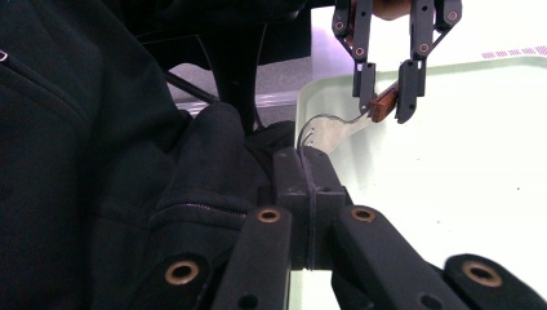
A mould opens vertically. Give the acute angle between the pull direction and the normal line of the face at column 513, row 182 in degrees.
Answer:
0 deg
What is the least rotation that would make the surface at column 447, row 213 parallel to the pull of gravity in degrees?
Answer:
89 deg
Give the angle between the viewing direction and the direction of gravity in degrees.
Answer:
43 deg
